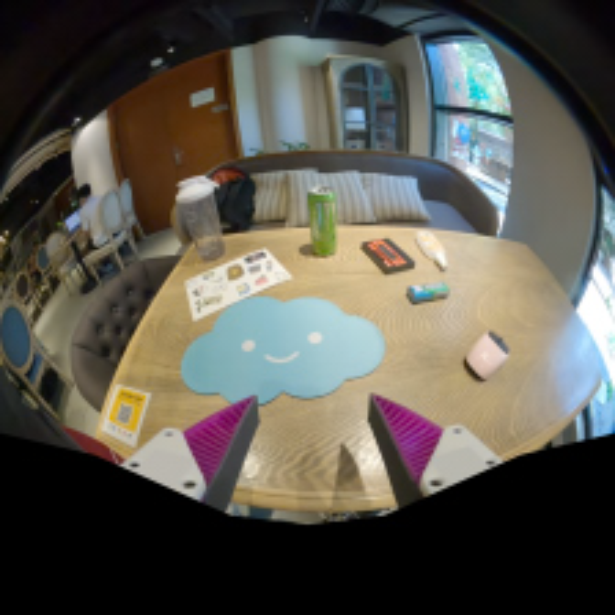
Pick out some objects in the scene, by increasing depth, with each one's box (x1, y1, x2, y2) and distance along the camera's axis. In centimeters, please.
1. yellow QR code card: [102, 384, 151, 448]; 29.2 cm
2. blue cloud-shaped placemat: [181, 297, 384, 404]; 36.9 cm
3. green beverage can: [308, 187, 338, 255]; 45.0 cm
4. clear plastic water bottle: [176, 176, 225, 261]; 47.1 cm
5. sticker sheet: [184, 250, 291, 321]; 50.0 cm
6. white plastic bottle: [417, 231, 448, 272]; 51.7 cm
7. striped pillow: [362, 173, 431, 222]; 114.0 cm
8. striped pillow: [318, 170, 376, 225]; 115.2 cm
9. striped pillow: [286, 170, 318, 228]; 122.1 cm
10. black backpack: [214, 176, 255, 231]; 124.8 cm
11. striped pillow: [250, 170, 288, 222]; 127.2 cm

